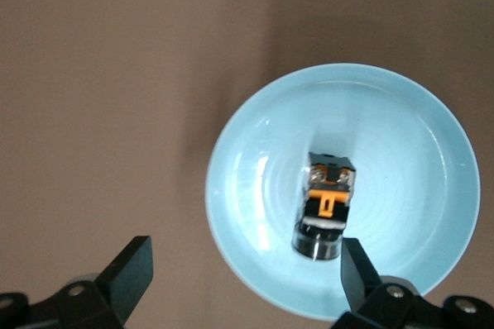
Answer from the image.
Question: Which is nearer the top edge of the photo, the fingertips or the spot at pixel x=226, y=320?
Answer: the fingertips

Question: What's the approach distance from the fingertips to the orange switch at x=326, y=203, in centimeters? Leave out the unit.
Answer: 4.2

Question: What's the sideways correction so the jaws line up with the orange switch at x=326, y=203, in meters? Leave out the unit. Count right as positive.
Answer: 0.048

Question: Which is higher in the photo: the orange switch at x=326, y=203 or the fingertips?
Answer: the orange switch at x=326, y=203

